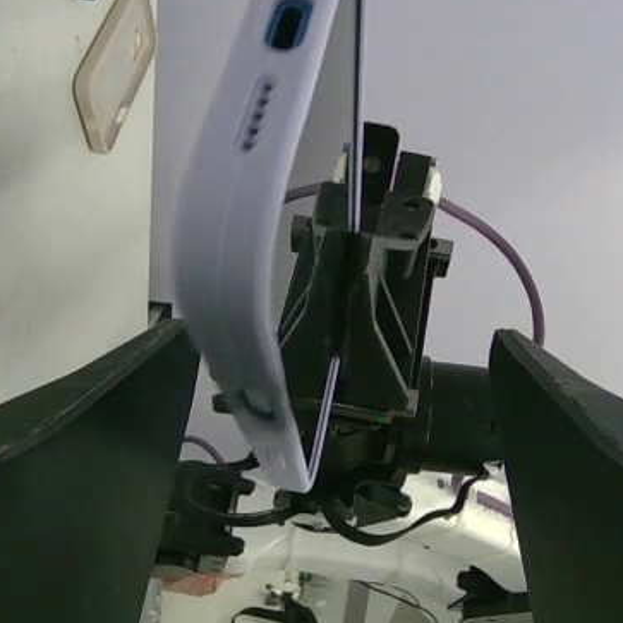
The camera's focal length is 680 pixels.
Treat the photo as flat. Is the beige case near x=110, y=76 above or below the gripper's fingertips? above
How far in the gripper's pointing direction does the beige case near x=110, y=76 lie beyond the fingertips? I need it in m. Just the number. 0.357
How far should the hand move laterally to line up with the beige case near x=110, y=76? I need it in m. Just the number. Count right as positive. -0.197
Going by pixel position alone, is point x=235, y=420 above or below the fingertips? below
